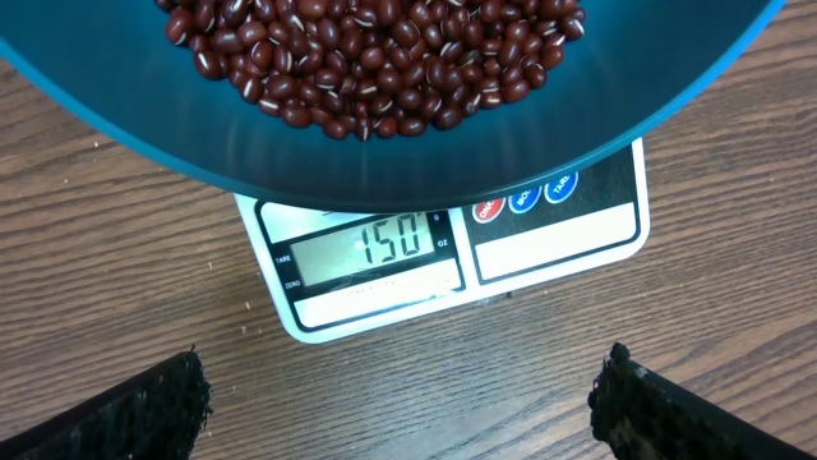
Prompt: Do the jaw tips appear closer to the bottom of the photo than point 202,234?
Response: yes

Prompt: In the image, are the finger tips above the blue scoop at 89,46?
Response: no

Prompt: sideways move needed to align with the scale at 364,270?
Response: left: 0.017 meters

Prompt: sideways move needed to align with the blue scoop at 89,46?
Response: left: 0.063 meters

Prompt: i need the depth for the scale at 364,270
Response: 0.161 meters

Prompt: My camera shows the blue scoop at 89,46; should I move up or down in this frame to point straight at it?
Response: up

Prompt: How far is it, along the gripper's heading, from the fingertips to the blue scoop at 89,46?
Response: 0.019 meters

